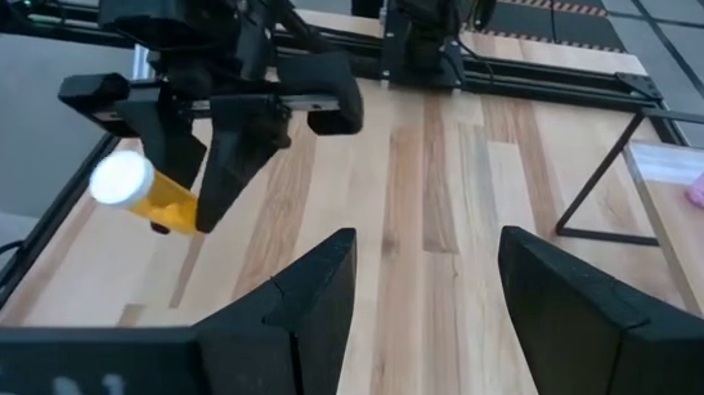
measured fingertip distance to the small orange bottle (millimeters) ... 146
